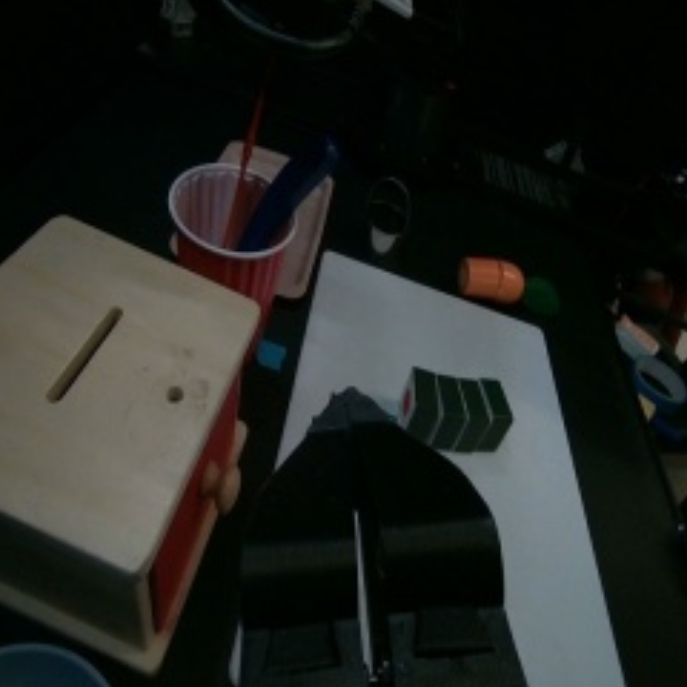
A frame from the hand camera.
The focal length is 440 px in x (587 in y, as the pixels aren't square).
the spot at <551, 422> distance from viewpoint ... 48 centimetres
the spot at <459, 496> depth ... 8 centimetres
the spot at <459, 496> to the spot at <327, 138> dist ... 29 centimetres
the spot at <327, 138>-to-spot at <247, 405> depth gap ... 7 centimetres
the spot at <147, 316> z distance from camera ... 26 centimetres
